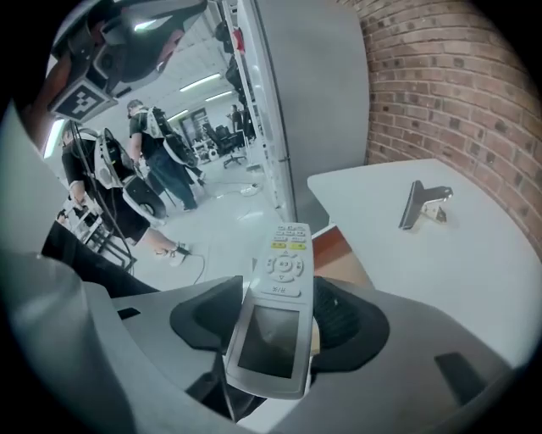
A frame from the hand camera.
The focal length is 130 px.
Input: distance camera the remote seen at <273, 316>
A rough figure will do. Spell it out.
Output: eighty-five millimetres
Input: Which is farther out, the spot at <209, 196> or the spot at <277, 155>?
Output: the spot at <209, 196>
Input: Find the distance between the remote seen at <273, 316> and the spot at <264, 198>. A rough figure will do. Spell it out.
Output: one thousand five hundred thirty-six millimetres
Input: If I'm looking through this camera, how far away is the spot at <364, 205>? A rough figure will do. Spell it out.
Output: one hundred eighty-six millimetres
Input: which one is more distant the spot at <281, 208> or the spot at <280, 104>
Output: the spot at <281, 208>
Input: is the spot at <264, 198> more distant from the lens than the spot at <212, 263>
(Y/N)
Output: Y
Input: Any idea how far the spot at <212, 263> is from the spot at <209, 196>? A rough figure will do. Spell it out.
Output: one thousand two hundred eighty-nine millimetres
